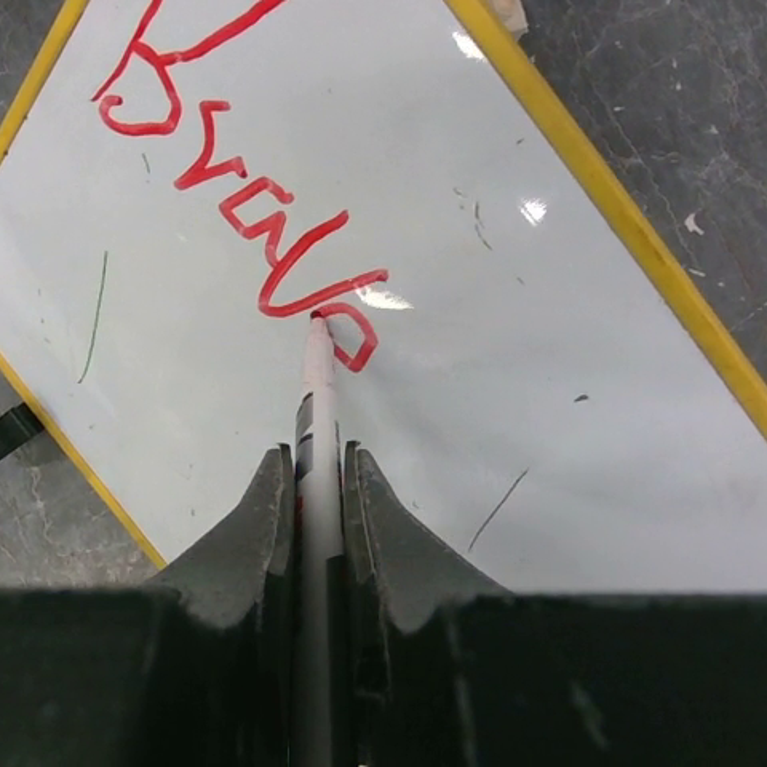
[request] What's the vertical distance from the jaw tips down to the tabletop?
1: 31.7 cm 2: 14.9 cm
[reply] 2
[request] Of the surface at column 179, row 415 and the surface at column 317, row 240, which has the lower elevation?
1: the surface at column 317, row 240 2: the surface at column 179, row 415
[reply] 2
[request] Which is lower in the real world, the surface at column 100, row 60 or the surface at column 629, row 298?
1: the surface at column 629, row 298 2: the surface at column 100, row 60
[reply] 2
